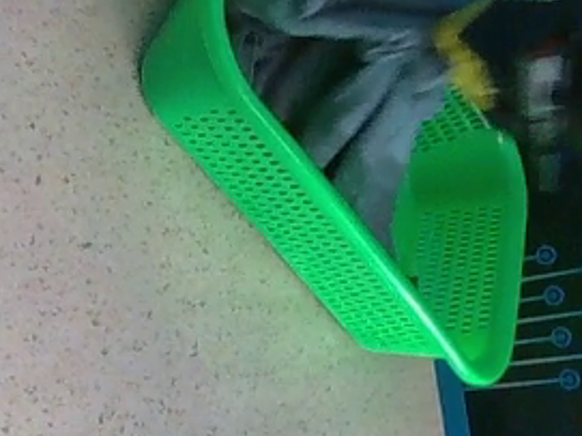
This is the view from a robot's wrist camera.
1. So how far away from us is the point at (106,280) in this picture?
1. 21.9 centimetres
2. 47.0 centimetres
2
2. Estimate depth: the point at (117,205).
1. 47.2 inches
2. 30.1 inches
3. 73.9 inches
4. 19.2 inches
4
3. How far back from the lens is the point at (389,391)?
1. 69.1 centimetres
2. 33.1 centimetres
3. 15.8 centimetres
1
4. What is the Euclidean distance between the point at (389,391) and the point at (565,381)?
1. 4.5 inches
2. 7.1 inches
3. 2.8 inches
2
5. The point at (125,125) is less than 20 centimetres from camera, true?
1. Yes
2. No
2
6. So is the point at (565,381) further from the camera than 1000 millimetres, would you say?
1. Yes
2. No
2
